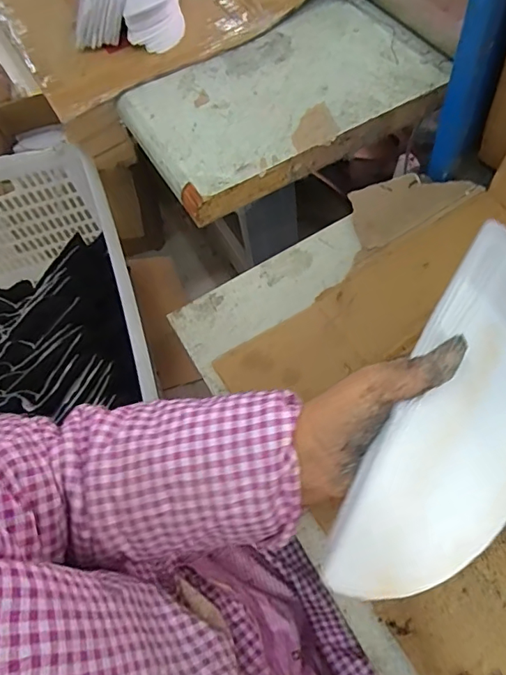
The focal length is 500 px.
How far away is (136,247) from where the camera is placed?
4.794ft

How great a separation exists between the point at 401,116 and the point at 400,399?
47.8 centimetres

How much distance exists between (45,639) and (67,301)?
57.8 cm

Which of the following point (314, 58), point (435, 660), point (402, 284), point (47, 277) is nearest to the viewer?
point (435, 660)

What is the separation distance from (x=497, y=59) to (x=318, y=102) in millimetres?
218

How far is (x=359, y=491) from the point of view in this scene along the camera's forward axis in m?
0.283

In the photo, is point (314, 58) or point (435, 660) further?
point (314, 58)

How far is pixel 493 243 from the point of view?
0.969 ft

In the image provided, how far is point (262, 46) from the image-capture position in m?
0.689

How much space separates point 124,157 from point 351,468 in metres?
1.156

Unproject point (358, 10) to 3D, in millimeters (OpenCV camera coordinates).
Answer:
(157, -483, 704)

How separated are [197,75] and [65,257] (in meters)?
0.351

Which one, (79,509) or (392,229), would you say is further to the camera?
(392,229)

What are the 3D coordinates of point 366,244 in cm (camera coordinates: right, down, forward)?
(13.4, -10.9, 56.4)

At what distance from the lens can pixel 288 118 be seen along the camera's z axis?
0.615m

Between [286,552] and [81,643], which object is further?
[286,552]

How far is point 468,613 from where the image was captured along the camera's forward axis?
0.387 metres

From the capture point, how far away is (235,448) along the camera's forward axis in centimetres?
30.5

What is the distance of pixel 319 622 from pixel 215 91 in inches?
25.70

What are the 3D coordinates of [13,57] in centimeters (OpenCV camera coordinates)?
(-97.7, -115.9, 209.4)

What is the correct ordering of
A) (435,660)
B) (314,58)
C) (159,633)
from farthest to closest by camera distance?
1. (314,58)
2. (435,660)
3. (159,633)

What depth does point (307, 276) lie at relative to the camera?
0.568 m

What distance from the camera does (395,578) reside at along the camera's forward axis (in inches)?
10.56
